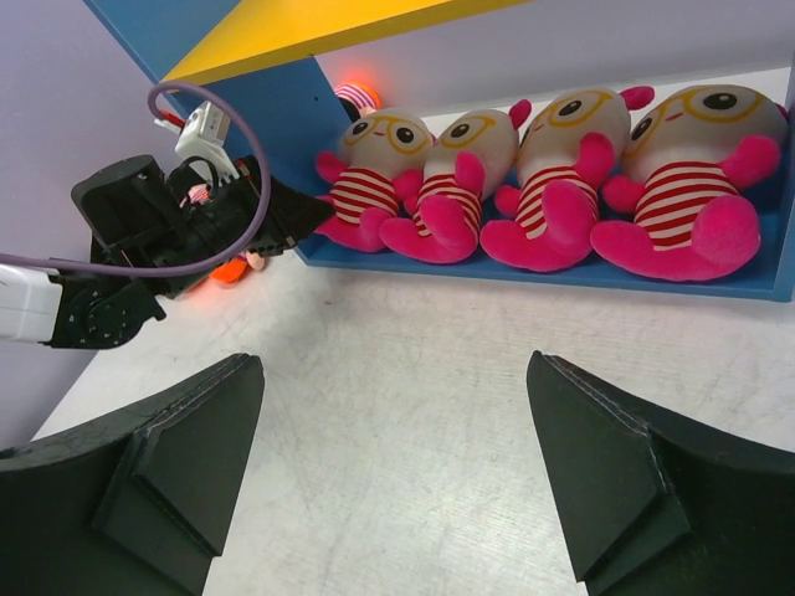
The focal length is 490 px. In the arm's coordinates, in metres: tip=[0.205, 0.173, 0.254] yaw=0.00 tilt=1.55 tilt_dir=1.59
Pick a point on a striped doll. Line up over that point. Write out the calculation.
Striped doll: pixel (470, 160)
Going straight down, the gripper lands at: (554, 541)
Error right in the image ≈ 0.001 m
Error up in the image ≈ 0.311 m
Image right, in the arm's axes = (cos(yaw), sin(yaw)) = (cos(0.00), sin(0.00)) = (1.000, 0.000)
Image up, in the arm's axes = (-sin(yaw), cos(yaw)) = (0.000, 1.000)
Move = error right × image right + error up × image up = 0.001 × (1.000, 0.000) + 0.311 × (0.000, 1.000) = (0.001, 0.311) m
Target = tip + move = (0.205, 0.173) + (0.001, 0.311) = (0.206, 0.484) m
Length of the move = √(0.001² + 0.311²) = 0.311 m
Lined up to begin with (within 0.02 m)? 0.311 ≥ 0.02, so no
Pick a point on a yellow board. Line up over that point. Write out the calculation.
Yellow board: pixel (263, 34)
Going straight down, the gripper lands at: (554, 541)
Error right in the image ≈ -0.118 m
Error up in the image ≈ 0.343 m
Image right, in the arm's axes = (cos(yaw), sin(yaw)) = (cos(0.00), sin(0.00)) = (1.000, 0.000)
Image up, in the arm's axes = (-sin(yaw), cos(yaw)) = (0.000, 1.000)
Move = error right × image right + error up × image up = -0.118 × (1.000, 0.000) + 0.343 × (0.000, 1.000) = (-0.118, 0.343) m
Target = tip + move = (0.205, 0.173) + (-0.118, 0.343) = (0.087, 0.516) m
Length of the move = √((-0.118)² + 0.343²) = 0.363 m
Lined up to begin with (within 0.02 m)? 0.363 ≥ 0.02, so no
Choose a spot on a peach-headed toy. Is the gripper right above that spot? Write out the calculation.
Peach-headed toy: pixel (708, 143)
Going straight down, the gripper lands at: (554, 541)
Error right in the image ≈ 0.184 m
Error up in the image ≈ 0.252 m
Image right, in the arm's axes = (cos(yaw), sin(yaw)) = (cos(0.00), sin(0.00)) = (1.000, 0.000)
Image up, in the arm's axes = (-sin(yaw), cos(yaw)) = (0.000, 1.000)
Move = error right × image right + error up × image up = 0.184 × (1.000, 0.000) + 0.252 × (0.000, 1.000) = (0.184, 0.252) m
Target = tip + move = (0.205, 0.173) + (0.184, 0.252) = (0.389, 0.425) m
Length of the move = √(0.184² + 0.252²) = 0.312 m
Lined up (within 0.02 m)? 0.312 ≥ 0.02, so no
